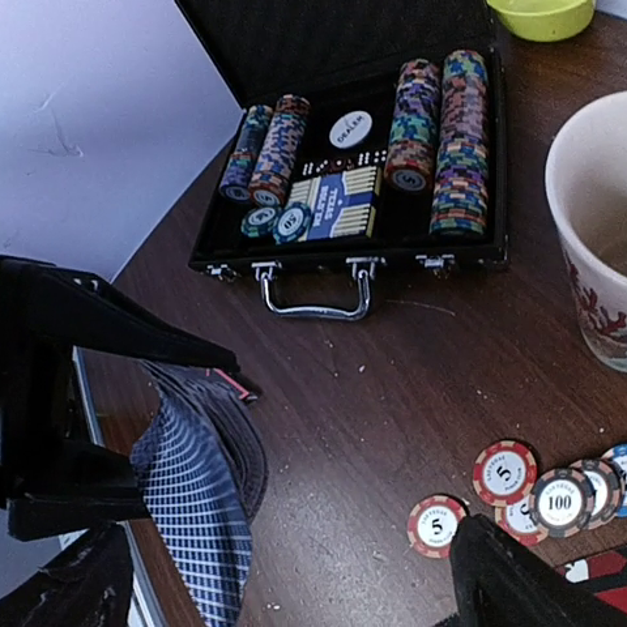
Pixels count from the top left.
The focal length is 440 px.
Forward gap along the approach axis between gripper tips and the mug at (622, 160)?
10.2 cm
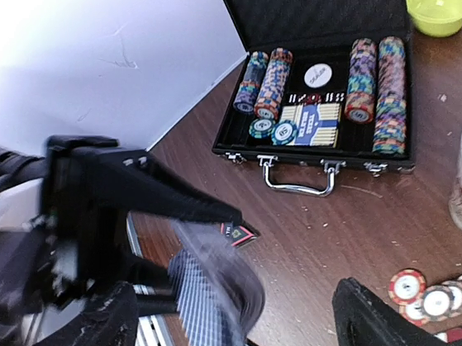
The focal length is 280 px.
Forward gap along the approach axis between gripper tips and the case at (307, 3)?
38.9 cm
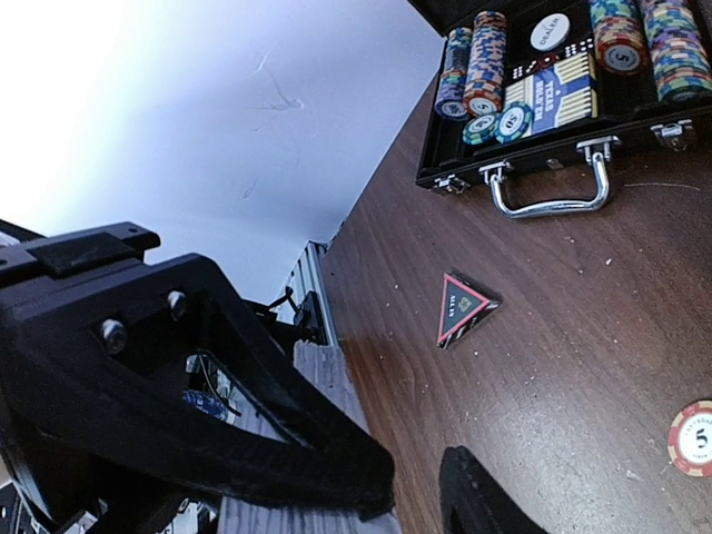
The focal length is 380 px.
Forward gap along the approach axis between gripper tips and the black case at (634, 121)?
13.3 cm
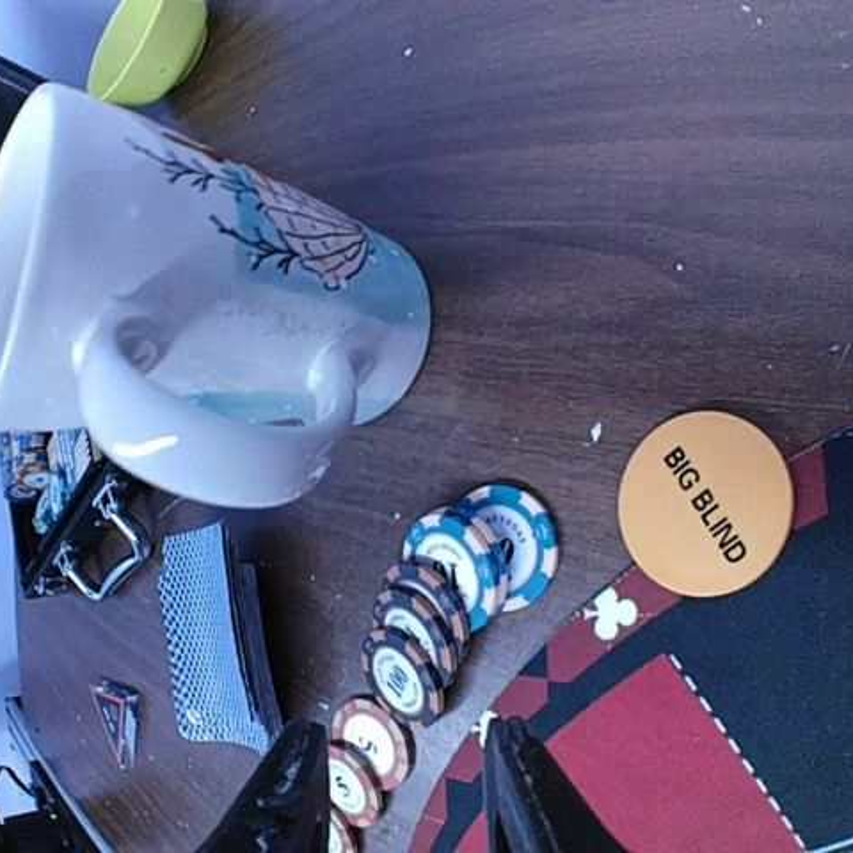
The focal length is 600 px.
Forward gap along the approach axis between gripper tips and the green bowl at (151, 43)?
30.9 cm
